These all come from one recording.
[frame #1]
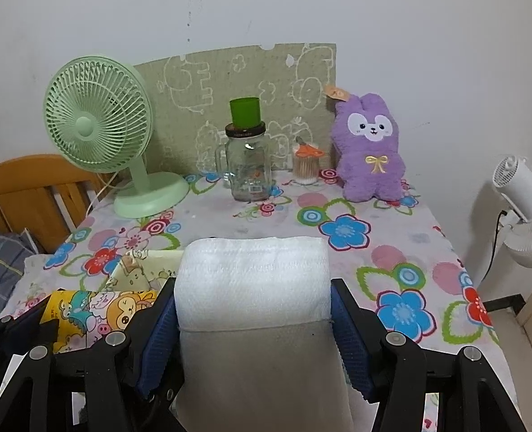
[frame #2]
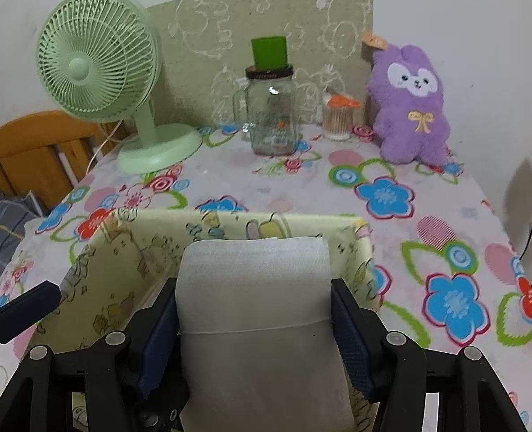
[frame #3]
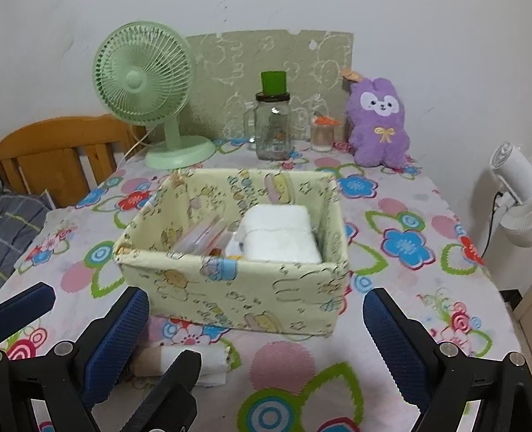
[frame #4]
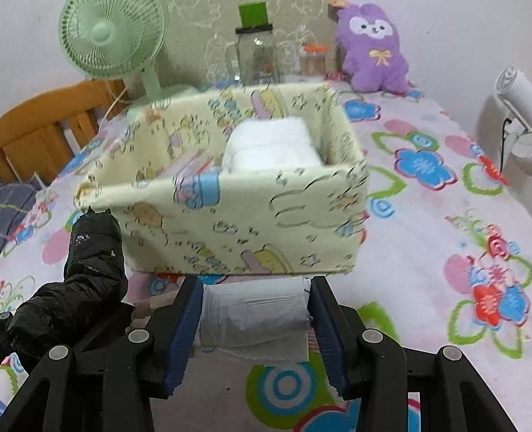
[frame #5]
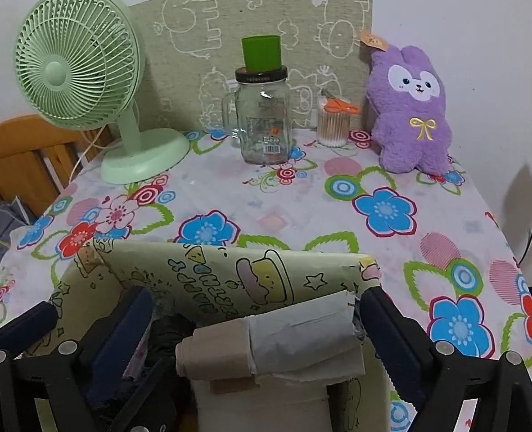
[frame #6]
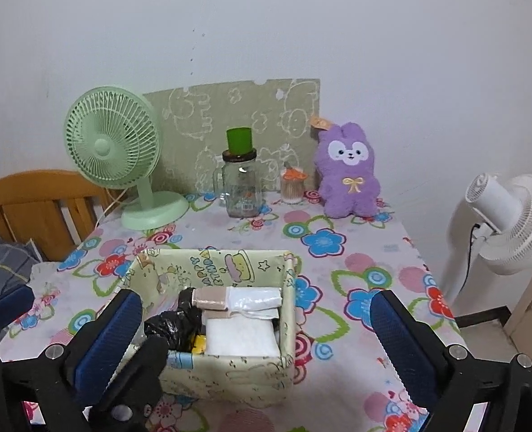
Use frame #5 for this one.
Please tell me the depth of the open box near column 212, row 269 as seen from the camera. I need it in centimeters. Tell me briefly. The camera is 17 cm from the open box near column 212, row 269.
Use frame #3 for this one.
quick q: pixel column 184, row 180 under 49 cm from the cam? yes
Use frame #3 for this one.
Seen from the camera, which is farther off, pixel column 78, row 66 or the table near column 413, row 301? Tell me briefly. That would be pixel column 78, row 66.
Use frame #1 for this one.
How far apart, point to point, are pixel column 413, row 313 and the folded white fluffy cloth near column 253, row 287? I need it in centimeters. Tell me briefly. Best guess: 28 cm.
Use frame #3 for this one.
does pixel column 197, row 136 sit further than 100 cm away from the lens no
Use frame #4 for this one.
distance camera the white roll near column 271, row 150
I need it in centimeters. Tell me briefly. 20 cm.
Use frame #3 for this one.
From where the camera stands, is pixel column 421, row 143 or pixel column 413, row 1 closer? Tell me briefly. The closer one is pixel column 413, row 1.
